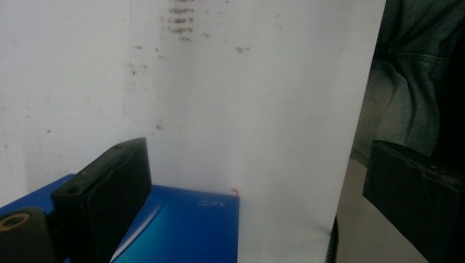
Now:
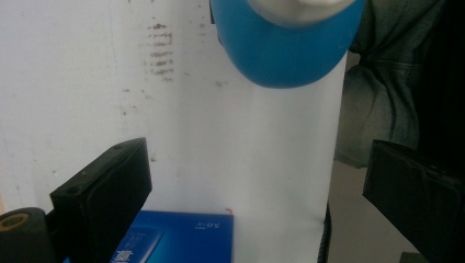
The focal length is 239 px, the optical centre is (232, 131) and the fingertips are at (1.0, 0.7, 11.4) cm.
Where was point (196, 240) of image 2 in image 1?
[200, 216]
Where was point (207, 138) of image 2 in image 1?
[220, 109]
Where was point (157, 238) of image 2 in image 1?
[155, 210]
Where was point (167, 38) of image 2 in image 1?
out of view
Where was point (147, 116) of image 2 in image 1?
[157, 78]
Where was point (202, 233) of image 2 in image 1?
[205, 211]
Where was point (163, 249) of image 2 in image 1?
[162, 223]
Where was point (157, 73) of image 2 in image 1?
[174, 32]
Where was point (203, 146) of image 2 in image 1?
[214, 117]
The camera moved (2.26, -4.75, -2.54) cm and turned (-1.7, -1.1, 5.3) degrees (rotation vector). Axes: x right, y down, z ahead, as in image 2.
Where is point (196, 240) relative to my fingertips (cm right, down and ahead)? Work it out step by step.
Match in image 1: (200, 216)
Lens distortion: small
Corrected for the turn = (200, 216) rotated by (1.7, 1.1, -5.3) degrees = (213, 210)
Disparity in y = 210 - 240 = -30 px
Pixels from centre = 210 - 131 = 79 px
Depth = (focal length × move down - pixels from centre × move ahead) / disparity = (239 × (-4.75) - 79 × (-2.54)) / (-30) = (-1135.25 - (-200.66)) / (-30) = -934.59 / (-30) = 31.2 cm
Right of the camera = (x - centre x) × depth / focal length = (196 - 232) × 31.2 / 239 = -4.7 cm
Down from the camera = (y - centre y) × depth / focal length = (240 - 131) × 31.2 / 239 = 14.2 cm
From the fingertips = (right, down, depth) - fingertips = (-4.7, 14.2, 31.2) - (1.0, 0.7, 11.4) = (-5.7, 13.5, 19.8) cm
Between the fingers? no
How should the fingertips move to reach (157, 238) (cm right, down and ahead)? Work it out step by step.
Match in image 1: (155, 210)
Lens distortion: small
Corrected for the turn = (155, 210) rotated by (1.7, 1.1, -5.3) degrees = (168, 208)
Disparity in y = 208 - 238 = -30 px
Pixels from centre = 208 - 131 = 77 px
Depth = (focal length × move down - pixels from centre × move ahead) / disparity = (239 × (-4.75) - 77 × (-2.54)) / (-30) = (-1135.25 - (-195.58)) / (-30) = -939.67 / (-30) = 31.3 cm
Right of the camera = (x - centre x) × depth / focal length = (157 - 232) × 31.3 / 239 = -9.8 cm
Down from the camera = (y - centre y) × depth / focal length = (238 - 131) × 31.3 / 239 = 14.0 cm
From the fingertips = (right, down, depth) - fingertips = (-9.8, 14.0, 31.3) - (1.0, 0.7, 11.4) = (-10.8, 13.3, 19.9) cm
Between the fingers? no
